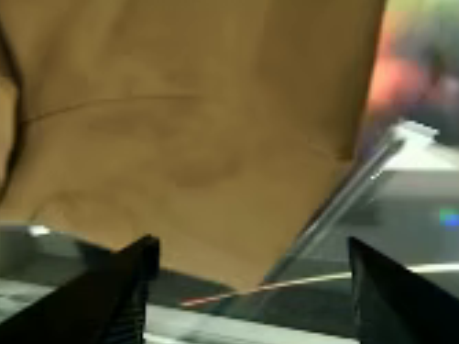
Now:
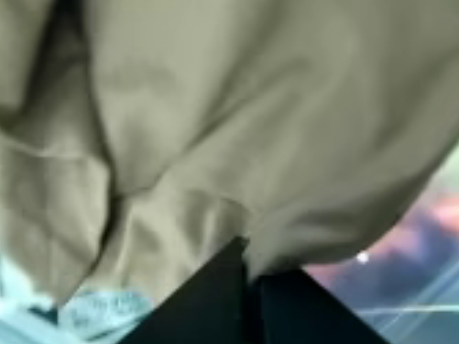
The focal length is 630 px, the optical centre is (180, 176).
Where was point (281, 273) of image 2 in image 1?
on the gripper
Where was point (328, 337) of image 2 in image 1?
on the gripper
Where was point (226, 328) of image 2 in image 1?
on the gripper
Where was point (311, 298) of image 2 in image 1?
on the gripper
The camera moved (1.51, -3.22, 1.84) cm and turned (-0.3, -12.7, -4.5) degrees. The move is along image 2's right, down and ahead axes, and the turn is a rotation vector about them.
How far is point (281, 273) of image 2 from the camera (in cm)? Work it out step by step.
Same point in image 1: it moves with the camera, so can't triangulate
Depth ≈ 14.0 cm
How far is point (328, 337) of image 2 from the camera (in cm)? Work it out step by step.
Same point in image 1: it moves with the camera, so can't triangulate
Depth ≈ 11.0 cm
